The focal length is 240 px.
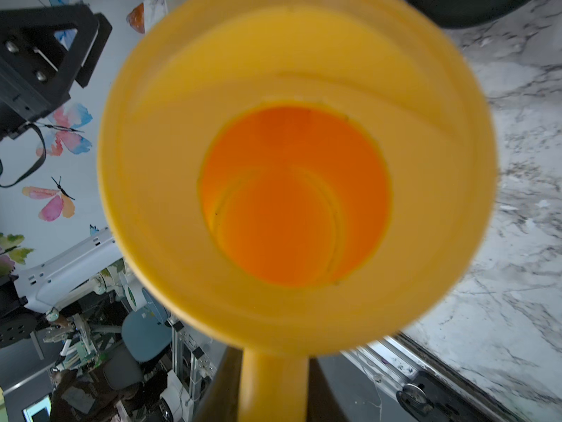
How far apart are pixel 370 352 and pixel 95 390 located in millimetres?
2586

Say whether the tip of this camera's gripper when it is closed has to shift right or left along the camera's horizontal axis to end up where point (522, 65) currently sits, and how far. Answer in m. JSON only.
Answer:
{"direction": "right", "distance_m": 0.210}

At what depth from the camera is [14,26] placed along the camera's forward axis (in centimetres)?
15.9

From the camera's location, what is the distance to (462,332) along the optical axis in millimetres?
301

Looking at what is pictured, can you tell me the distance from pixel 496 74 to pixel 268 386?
0.306 metres

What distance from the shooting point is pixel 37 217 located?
0.550 m

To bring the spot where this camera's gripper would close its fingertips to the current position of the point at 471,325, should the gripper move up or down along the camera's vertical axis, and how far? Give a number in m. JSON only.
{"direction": "down", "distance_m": 0.074}

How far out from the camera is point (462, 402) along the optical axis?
312mm

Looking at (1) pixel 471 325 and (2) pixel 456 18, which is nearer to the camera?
(2) pixel 456 18

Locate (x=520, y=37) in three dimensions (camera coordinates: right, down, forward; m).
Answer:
(0.203, -0.138, 0.218)

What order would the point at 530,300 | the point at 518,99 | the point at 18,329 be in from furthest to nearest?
the point at 18,329, the point at 530,300, the point at 518,99

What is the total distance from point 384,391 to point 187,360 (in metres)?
0.712

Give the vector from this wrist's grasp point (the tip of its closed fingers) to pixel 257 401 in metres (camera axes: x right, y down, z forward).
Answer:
(-0.003, -0.008, -0.039)

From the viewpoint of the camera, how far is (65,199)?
585 millimetres

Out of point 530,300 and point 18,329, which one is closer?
point 530,300

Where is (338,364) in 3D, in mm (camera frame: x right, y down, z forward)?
(97, 249, 421)

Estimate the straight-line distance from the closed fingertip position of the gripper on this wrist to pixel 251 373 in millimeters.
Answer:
40

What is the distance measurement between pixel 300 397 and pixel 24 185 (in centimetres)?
77.6

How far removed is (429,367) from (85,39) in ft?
1.669

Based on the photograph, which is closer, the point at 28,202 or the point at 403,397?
the point at 403,397

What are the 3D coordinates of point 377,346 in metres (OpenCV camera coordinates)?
(0.144, 0.191, 0.371)

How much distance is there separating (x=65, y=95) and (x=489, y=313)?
0.470 metres

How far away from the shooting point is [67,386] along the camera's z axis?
72.93 inches

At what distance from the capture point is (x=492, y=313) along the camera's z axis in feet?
0.915

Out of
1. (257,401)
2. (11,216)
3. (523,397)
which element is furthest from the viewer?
(11,216)

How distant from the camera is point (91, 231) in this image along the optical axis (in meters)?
0.657

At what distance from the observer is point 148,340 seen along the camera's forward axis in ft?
4.616
